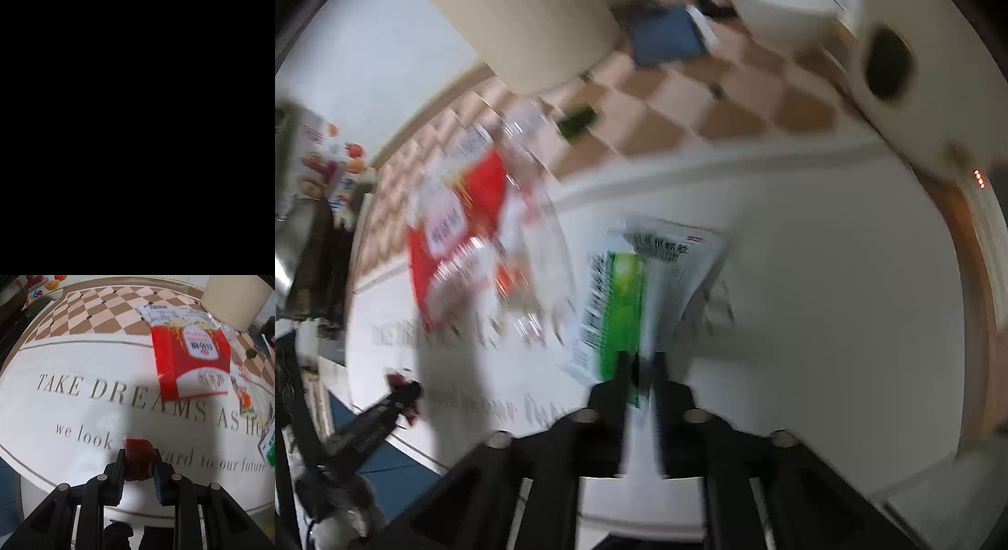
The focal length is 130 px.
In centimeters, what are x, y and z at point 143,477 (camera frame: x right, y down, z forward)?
(0.5, 5.5, 10.0)

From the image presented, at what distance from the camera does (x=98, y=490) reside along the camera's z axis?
62 mm

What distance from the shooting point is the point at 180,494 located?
5.9 centimetres

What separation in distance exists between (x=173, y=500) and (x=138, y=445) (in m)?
0.051

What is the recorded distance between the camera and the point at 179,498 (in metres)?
0.056

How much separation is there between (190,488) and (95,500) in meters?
0.054

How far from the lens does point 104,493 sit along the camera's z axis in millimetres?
64

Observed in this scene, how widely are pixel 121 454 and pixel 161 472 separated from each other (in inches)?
1.42

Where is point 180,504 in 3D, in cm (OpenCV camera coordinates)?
(2.2, 4.7, 5.2)

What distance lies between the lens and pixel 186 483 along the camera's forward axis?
0.220ft

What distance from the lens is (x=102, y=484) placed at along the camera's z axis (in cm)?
6.8

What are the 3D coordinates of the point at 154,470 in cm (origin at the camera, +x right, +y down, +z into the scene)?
(1.4, 4.7, 9.8)

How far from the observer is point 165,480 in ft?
0.247

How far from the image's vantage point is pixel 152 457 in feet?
0.321

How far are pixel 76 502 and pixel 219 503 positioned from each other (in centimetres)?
8.4

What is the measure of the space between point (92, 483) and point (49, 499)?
3.0 cm

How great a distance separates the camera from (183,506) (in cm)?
5.0

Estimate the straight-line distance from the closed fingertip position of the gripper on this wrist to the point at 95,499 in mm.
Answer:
78
